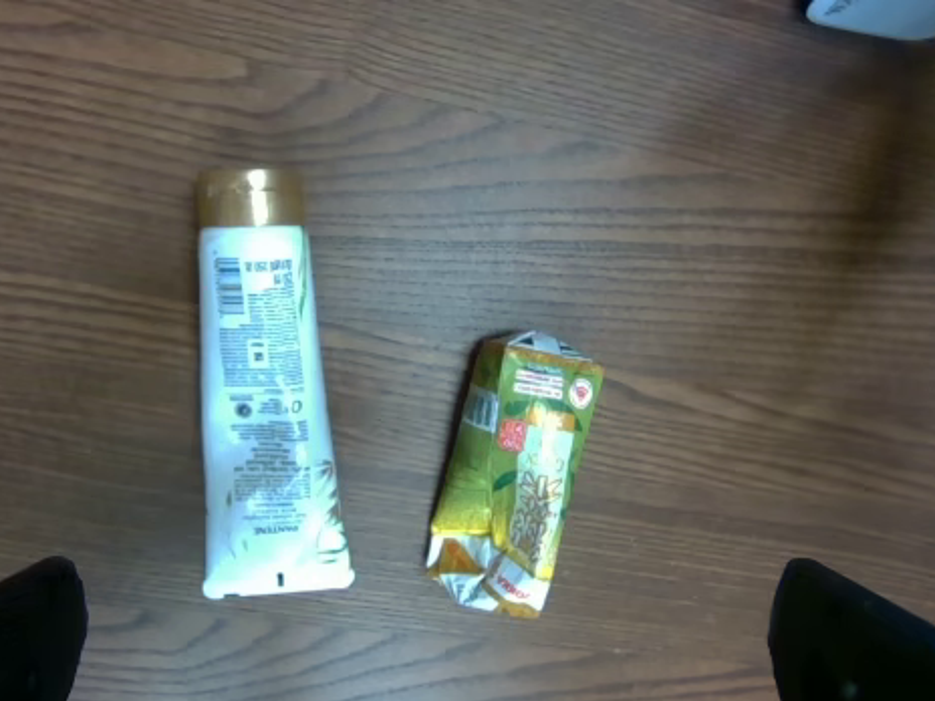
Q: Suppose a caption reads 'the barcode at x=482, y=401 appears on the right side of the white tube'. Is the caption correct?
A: yes
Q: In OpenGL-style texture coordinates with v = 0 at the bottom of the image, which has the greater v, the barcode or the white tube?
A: the barcode
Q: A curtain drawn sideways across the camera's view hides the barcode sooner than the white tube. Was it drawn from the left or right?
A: right
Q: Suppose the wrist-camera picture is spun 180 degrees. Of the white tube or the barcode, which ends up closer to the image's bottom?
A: the barcode
